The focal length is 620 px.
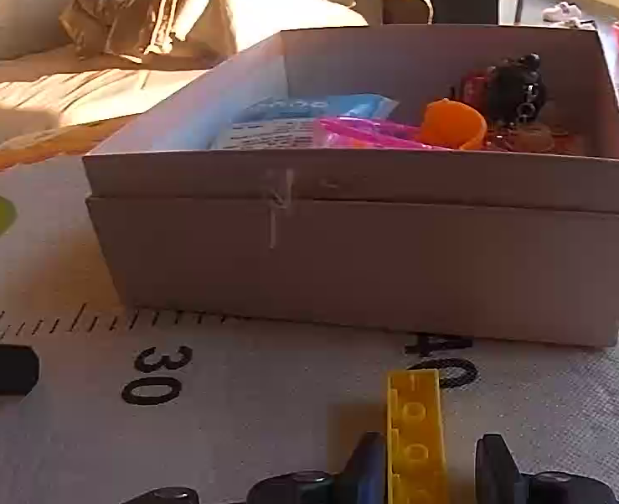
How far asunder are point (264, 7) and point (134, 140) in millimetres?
711

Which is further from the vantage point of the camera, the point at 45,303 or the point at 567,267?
the point at 45,303

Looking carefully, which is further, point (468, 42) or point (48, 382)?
point (468, 42)

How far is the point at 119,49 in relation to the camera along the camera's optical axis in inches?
38.81

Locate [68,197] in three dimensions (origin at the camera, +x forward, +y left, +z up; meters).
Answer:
(0.378, 0.155, 0.036)

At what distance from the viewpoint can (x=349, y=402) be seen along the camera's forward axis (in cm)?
19.2

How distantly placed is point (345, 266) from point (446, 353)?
45 mm

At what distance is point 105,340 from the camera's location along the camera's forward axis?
0.798ft

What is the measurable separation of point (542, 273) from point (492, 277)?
1.6 centimetres

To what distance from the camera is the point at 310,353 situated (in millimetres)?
216

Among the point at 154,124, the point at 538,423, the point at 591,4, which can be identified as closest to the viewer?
the point at 538,423

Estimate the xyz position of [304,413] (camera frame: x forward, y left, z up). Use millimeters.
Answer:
(192, 2, -50)

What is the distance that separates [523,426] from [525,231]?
58 millimetres

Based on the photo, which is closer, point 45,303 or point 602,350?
point 602,350

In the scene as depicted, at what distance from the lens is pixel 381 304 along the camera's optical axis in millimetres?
212

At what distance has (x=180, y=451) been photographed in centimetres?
18.6

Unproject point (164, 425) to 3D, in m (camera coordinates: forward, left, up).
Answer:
(0.197, 0.049, -0.055)

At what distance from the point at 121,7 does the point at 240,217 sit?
1.058 meters

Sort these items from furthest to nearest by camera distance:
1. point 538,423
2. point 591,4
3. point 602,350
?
1. point 591,4
2. point 602,350
3. point 538,423

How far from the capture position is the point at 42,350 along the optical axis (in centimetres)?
24.5

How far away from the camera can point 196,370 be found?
0.219 m

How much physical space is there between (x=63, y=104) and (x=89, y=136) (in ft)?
1.848

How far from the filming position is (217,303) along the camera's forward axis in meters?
0.240
